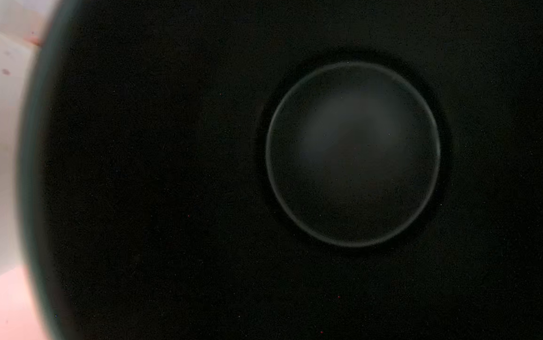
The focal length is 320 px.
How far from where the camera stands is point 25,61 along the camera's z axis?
4.83 inches

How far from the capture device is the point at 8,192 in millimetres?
108

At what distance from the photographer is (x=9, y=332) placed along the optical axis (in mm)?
187

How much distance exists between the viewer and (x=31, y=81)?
50 mm
